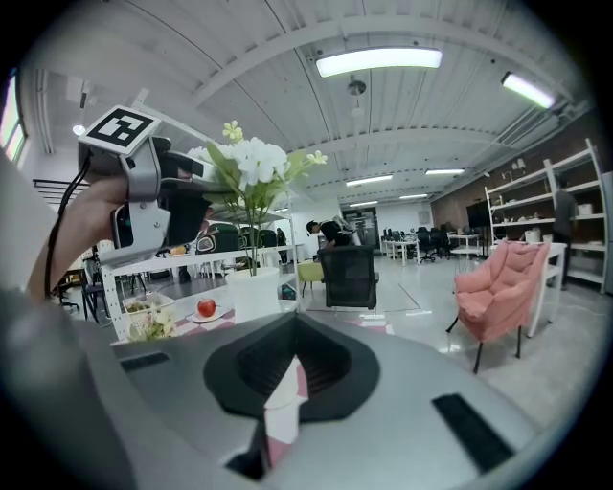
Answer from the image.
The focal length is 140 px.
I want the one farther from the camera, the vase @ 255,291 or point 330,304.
That would be point 330,304.
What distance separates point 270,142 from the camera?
Depth: 7.5 ft.
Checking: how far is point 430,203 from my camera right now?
It's roughly 14.8 ft from the lens.
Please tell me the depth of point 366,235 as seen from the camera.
Estimated at 16.9 ft.
